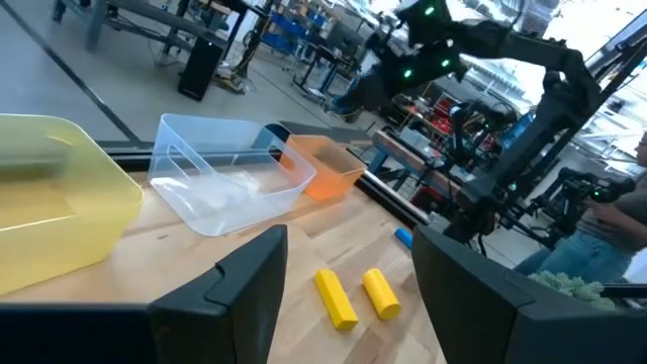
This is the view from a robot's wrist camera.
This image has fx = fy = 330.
Question: left or right for the yellow tub near x=71, y=196
Return JSON.
Answer: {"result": "left"}

Question: Which one, up or down in the camera frame, makes the tool point straight at the yellow block near x=329, y=286? Return JSON.
Answer: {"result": "down"}

Question: How far should I advance the hand so its fingertips are level with the yellow tub near x=71, y=196? Give it in mm. Return JSON.
Answer: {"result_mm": 182}

